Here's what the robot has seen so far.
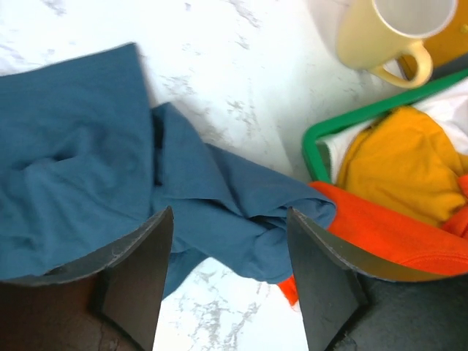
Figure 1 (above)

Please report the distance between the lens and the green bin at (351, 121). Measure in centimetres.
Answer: ~29.0cm.
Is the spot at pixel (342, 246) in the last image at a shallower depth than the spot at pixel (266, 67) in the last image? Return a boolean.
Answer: True
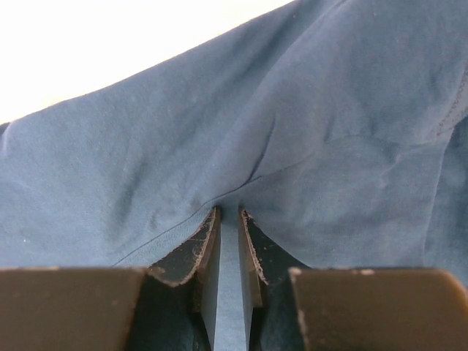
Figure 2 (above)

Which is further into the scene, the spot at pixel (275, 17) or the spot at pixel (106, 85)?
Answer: The spot at pixel (106, 85).
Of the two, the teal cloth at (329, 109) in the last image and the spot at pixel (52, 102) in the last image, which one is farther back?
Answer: The spot at pixel (52, 102) in the last image.
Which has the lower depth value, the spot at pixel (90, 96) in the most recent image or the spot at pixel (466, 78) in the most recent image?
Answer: The spot at pixel (466, 78) in the most recent image.
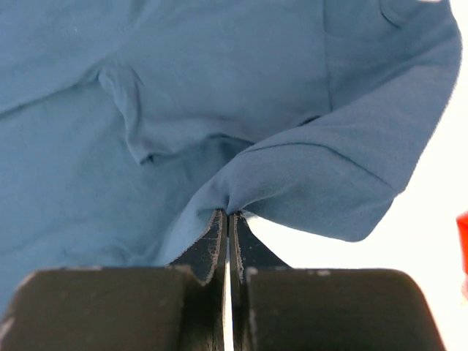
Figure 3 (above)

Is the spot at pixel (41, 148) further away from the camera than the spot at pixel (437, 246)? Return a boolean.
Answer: True
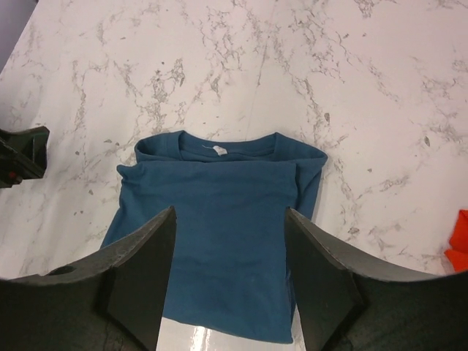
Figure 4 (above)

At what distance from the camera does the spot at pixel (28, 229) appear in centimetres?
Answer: ~46.8cm.
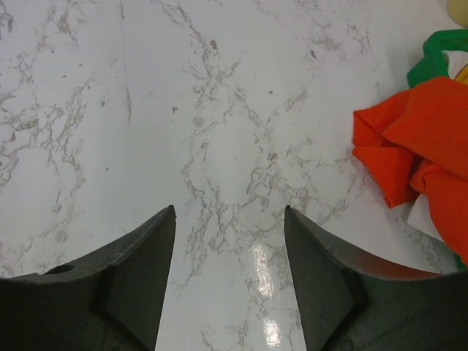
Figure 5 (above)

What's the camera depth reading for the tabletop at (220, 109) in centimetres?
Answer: ~34.3cm.
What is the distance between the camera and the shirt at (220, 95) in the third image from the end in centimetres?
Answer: ~25.0cm.
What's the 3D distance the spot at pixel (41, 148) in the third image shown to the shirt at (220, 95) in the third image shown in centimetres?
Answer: ~17.8cm.
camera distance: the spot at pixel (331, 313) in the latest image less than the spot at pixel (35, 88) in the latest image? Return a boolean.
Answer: True
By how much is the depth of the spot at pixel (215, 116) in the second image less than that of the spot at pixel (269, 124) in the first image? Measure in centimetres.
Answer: 20.6cm.
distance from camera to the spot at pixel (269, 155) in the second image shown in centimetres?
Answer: ~13.6cm.
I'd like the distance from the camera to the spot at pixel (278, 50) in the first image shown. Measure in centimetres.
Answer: ~34.8cm.
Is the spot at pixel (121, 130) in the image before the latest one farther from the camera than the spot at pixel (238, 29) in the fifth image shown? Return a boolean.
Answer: True
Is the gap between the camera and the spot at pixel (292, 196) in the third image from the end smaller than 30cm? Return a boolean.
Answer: True
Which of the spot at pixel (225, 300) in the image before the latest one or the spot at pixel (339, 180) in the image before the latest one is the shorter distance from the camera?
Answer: The spot at pixel (225, 300) in the image before the latest one.
